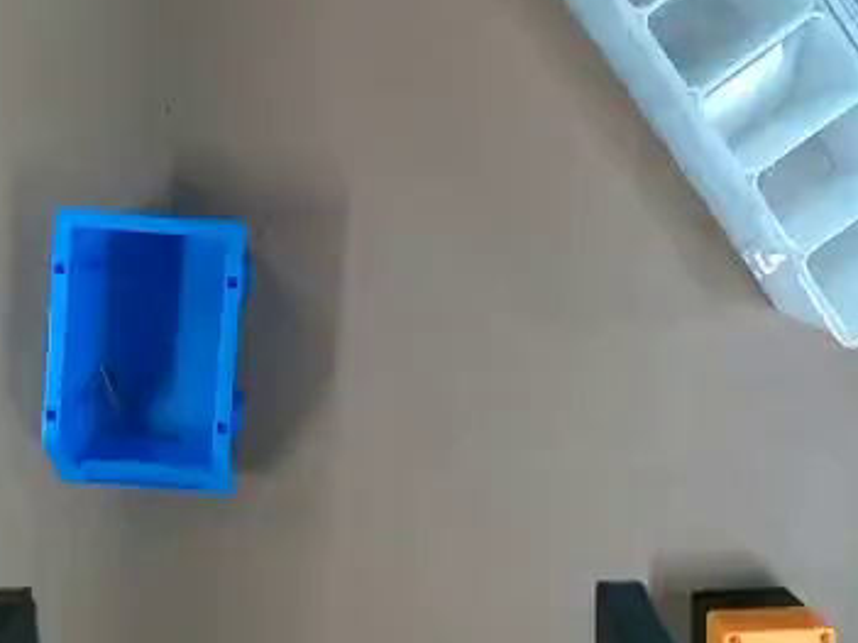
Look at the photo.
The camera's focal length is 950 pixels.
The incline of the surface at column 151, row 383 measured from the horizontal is 0°.
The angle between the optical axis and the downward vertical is 8°.
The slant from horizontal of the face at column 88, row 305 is 85°.
